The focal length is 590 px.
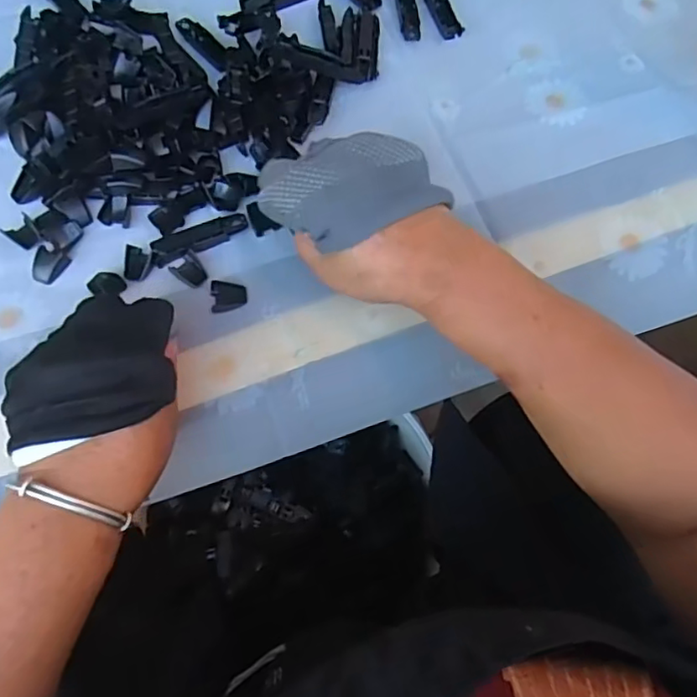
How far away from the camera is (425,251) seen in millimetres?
320

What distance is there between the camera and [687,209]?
16.36 inches

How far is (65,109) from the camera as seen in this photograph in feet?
1.36

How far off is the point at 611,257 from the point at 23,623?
0.39 m

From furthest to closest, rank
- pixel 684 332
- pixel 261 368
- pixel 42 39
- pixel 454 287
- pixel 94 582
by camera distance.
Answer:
pixel 684 332, pixel 42 39, pixel 261 368, pixel 454 287, pixel 94 582

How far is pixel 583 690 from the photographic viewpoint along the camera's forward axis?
21.7 centimetres

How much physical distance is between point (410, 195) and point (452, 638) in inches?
8.91

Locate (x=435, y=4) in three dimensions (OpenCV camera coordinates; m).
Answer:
(0.073, -0.287, 0.475)

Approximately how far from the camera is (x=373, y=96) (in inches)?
17.36

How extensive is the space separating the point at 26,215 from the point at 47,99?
0.294ft

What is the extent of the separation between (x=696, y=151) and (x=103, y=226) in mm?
431

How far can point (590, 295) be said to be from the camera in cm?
40.3

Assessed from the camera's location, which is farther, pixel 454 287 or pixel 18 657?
pixel 454 287

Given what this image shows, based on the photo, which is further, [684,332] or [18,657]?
[684,332]

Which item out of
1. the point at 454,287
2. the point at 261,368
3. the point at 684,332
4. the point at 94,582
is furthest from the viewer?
the point at 684,332

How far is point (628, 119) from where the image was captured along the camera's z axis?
43.4cm

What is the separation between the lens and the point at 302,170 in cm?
32.8

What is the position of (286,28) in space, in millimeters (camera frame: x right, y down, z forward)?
(-49, -254, 455)

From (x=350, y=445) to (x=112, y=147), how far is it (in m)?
0.34

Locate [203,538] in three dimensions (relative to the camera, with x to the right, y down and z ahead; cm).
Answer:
(-12.7, 16.6, 52.6)

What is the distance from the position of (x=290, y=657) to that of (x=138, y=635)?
116 mm

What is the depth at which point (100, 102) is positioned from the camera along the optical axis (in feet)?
1.35

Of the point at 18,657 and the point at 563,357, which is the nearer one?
the point at 18,657
